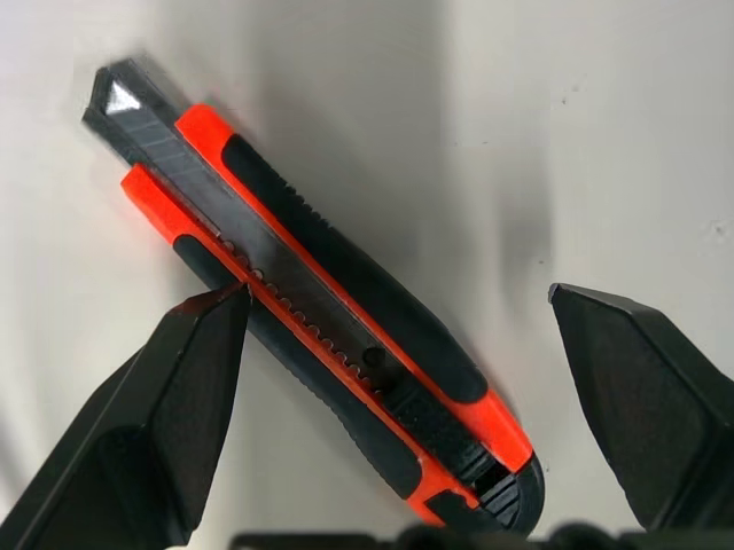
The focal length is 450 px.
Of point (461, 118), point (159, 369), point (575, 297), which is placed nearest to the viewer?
point (159, 369)

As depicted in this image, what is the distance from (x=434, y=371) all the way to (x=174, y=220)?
74 millimetres

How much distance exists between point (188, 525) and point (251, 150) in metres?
0.082

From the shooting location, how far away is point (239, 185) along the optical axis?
112 millimetres

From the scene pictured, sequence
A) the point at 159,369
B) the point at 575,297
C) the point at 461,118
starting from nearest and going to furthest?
the point at 159,369
the point at 575,297
the point at 461,118

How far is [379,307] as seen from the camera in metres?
0.108

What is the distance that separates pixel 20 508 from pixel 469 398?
9.8cm

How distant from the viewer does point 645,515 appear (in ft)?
0.236

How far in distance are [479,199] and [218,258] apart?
76 millimetres

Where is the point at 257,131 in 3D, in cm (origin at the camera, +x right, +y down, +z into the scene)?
(-2.9, -3.9, 12.3)

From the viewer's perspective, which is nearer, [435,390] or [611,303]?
[611,303]

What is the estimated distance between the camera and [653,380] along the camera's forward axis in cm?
7.0

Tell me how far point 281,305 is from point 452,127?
71mm

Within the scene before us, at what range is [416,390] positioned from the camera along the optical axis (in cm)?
11.2

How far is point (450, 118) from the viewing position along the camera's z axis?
0.131m

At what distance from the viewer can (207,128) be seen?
0.359 feet

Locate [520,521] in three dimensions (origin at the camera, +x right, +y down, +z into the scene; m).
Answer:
(0.039, 0.062, 0.114)

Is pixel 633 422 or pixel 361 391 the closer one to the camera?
pixel 633 422

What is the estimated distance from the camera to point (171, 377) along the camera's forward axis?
6.5 cm

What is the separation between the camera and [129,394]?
2.45 inches

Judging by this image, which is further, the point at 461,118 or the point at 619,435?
the point at 461,118

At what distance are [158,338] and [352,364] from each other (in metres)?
0.049

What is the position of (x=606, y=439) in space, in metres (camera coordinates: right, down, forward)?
(0.045, 0.031, 0.084)
